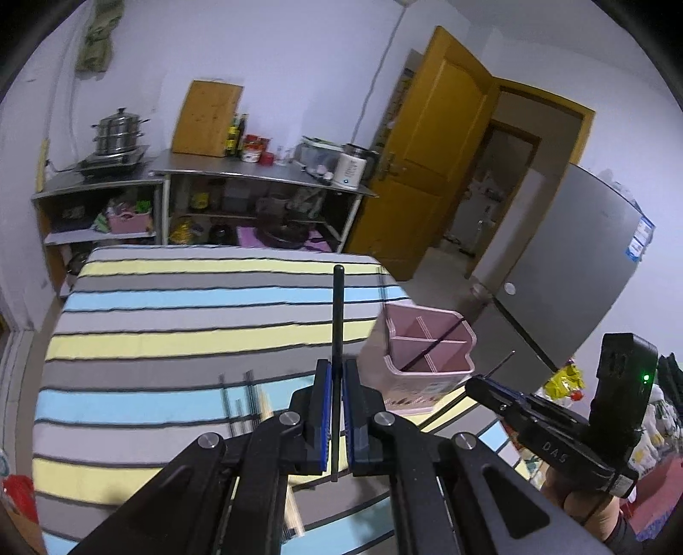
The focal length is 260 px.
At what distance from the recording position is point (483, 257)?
2.788 m

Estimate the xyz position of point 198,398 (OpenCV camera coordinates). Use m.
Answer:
(-0.181, 0.129, 0.287)

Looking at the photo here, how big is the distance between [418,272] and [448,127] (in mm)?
1468

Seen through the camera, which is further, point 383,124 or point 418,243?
point 418,243

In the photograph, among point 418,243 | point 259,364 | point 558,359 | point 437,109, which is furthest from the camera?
point 418,243

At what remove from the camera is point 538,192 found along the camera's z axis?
6.629ft

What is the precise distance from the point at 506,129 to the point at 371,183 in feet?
7.745

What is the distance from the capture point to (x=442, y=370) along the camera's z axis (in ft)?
1.285

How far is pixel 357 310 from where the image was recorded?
54.3cm

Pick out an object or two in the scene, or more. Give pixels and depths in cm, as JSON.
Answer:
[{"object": "black chopstick", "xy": [338, 316], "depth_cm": 11.0}]

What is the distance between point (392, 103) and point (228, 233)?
4.747 ft

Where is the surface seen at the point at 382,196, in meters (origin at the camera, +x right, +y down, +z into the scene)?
(0.277, -0.644, 1.550)

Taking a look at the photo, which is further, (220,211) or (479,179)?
(479,179)

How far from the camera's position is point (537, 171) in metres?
1.958

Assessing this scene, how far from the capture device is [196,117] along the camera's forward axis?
1.010 m

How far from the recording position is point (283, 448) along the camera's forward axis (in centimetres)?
6.9

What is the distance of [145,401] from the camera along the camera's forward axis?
249 mm

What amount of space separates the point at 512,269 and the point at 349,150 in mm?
996
